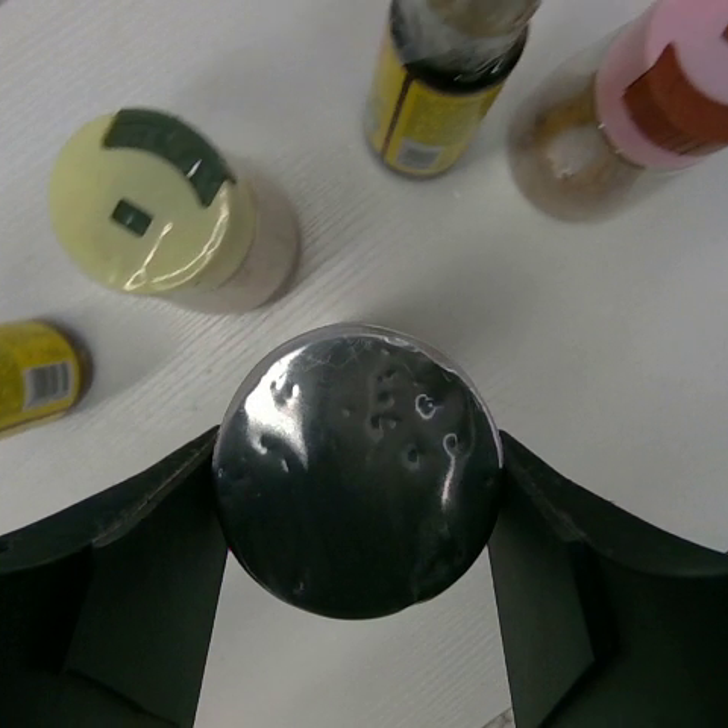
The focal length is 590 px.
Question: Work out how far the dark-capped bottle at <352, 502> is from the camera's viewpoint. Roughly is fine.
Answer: Approximately 4 in.

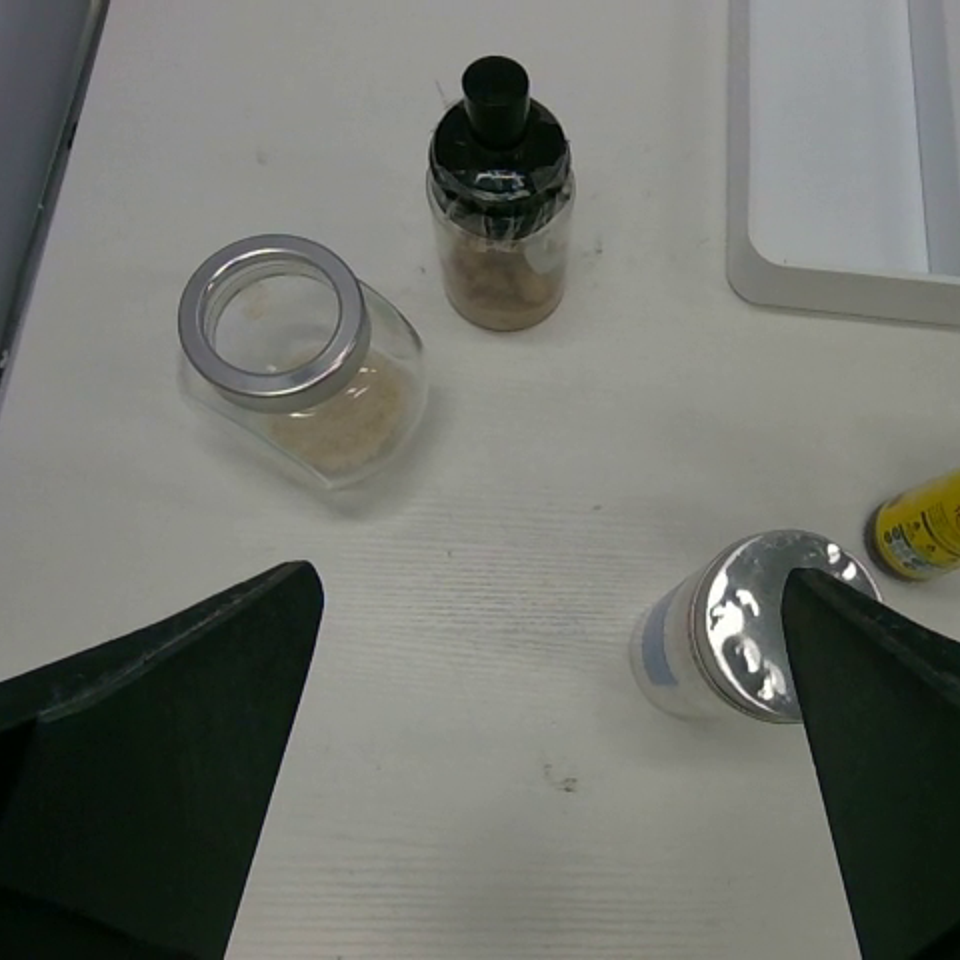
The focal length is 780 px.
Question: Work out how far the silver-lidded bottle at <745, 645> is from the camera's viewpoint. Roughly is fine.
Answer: Approximately 9 in.

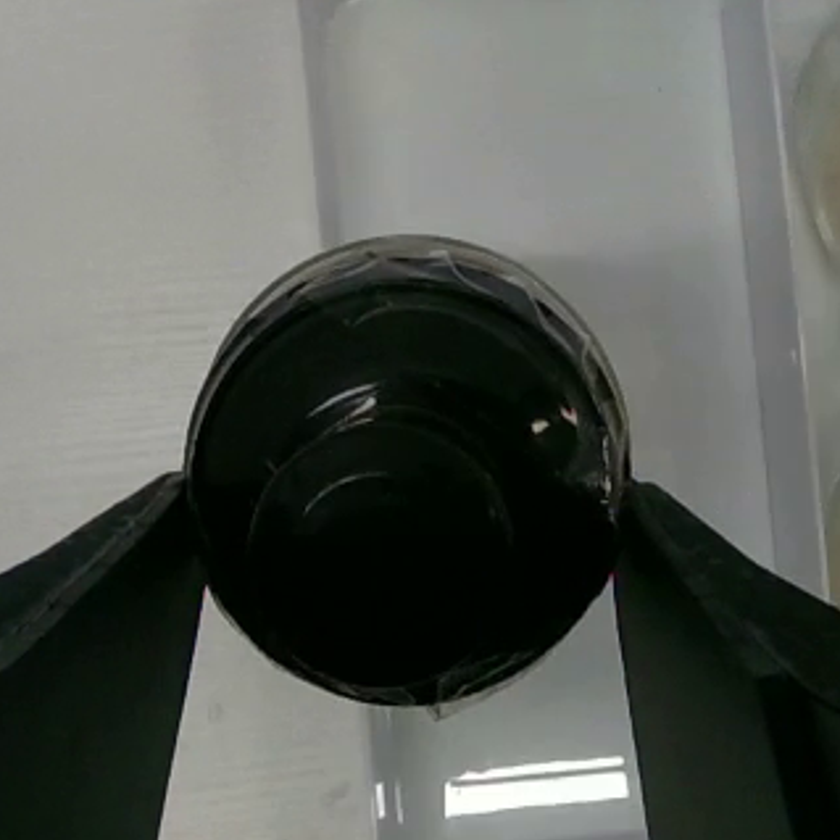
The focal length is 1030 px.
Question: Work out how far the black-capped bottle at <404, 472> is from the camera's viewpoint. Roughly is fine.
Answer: Approximately 5 in.

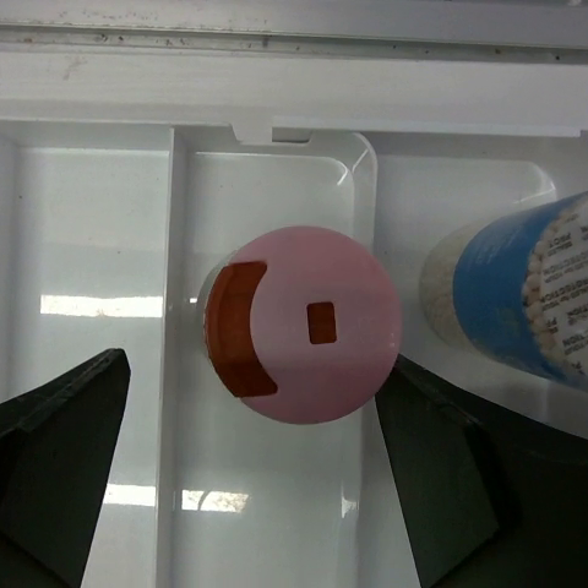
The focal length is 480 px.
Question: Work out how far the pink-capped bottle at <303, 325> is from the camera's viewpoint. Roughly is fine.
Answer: Approximately 4 in.

